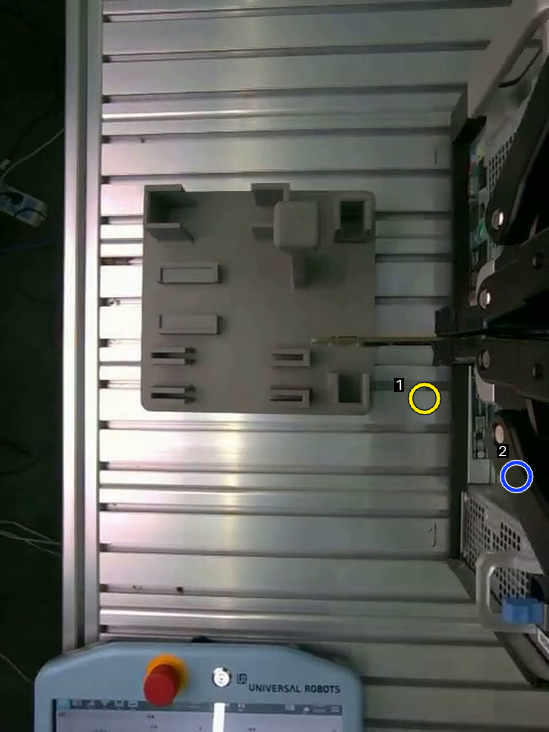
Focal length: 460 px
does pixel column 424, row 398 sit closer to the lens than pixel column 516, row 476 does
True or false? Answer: False.
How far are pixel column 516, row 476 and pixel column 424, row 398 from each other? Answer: 33.2 cm.
